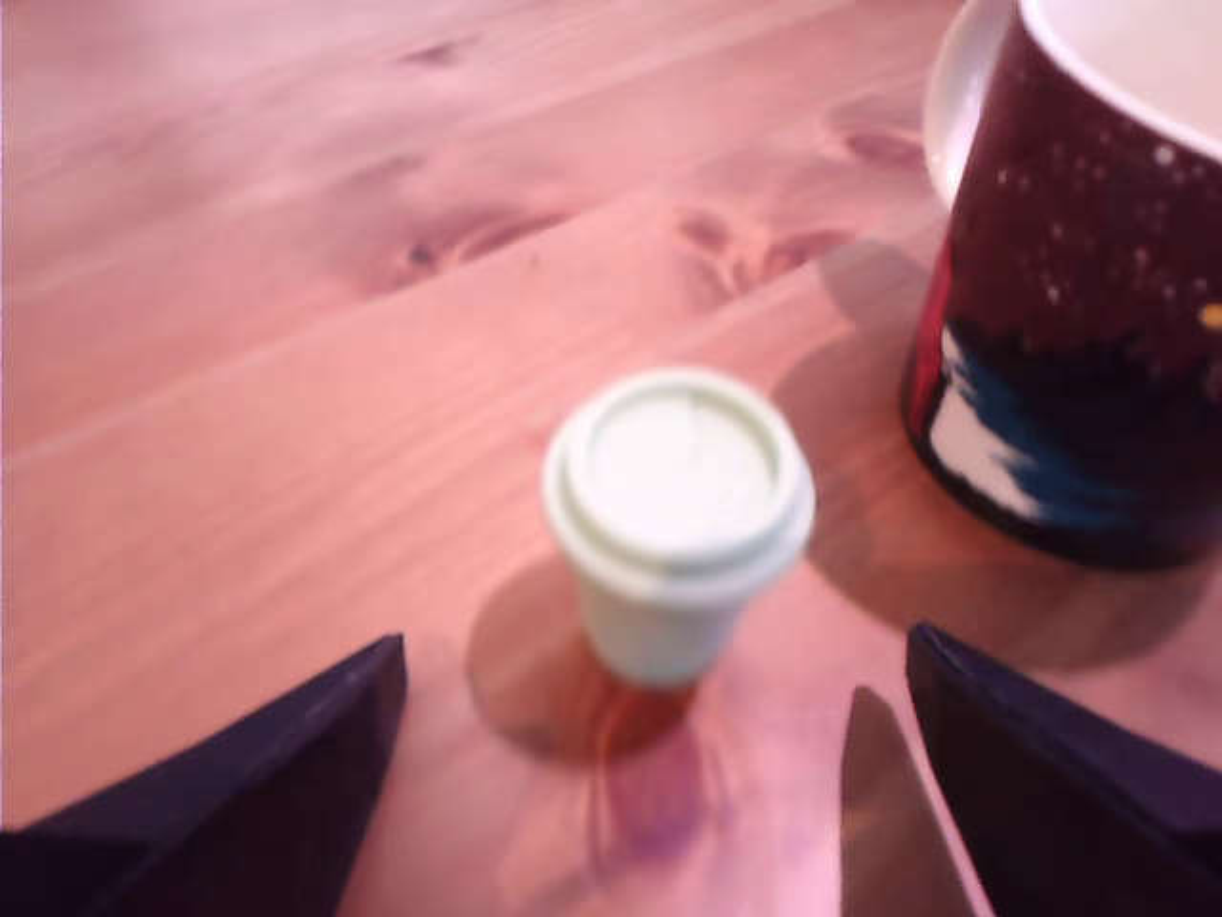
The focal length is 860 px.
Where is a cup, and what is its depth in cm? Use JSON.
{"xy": [676, 478], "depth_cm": 11.2}
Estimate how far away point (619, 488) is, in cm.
11.0
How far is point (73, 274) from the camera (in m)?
0.191
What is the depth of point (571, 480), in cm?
11.0
